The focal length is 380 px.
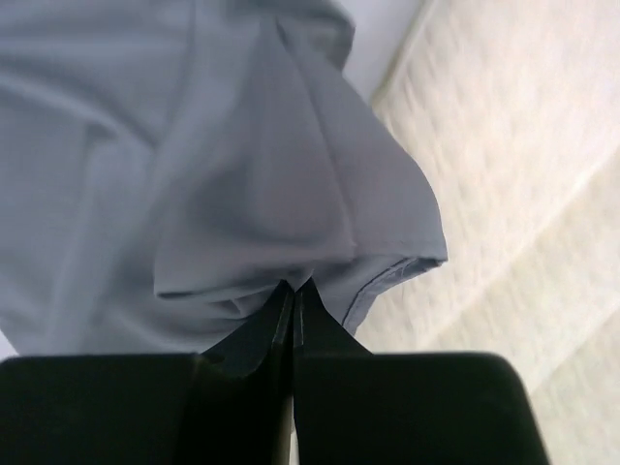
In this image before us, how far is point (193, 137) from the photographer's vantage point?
0.600 ft

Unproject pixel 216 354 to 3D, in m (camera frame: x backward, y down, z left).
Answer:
(-0.076, 0.024, 0.019)

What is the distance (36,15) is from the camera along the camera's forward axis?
17.7cm

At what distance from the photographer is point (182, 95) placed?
182mm

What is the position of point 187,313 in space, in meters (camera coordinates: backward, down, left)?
(-0.194, 0.040, 0.064)

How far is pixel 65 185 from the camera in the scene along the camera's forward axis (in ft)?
0.66

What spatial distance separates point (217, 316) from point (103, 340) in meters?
0.08

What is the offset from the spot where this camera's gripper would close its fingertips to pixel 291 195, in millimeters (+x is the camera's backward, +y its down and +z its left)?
(-18, -36, 4)

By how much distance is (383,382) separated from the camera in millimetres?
32

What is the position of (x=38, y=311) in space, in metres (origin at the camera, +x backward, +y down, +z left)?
(-0.219, 0.045, 0.160)

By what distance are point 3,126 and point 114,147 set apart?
0.06m

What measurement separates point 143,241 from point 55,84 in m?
0.09

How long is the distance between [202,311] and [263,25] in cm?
13.7

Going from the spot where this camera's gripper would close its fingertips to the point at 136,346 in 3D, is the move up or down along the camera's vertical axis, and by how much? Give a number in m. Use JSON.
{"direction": "down", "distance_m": 0.043}

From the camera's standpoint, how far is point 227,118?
0.582ft

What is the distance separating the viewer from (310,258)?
0.16 meters

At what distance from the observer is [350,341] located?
0.275 ft

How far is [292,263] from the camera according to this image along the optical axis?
160 millimetres

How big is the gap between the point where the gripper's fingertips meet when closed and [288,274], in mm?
15

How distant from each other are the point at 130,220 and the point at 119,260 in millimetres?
23

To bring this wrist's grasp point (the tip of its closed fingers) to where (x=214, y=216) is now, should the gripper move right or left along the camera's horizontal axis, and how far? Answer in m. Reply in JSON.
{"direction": "left", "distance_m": 0.041}

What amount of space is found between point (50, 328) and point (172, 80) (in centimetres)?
15.9
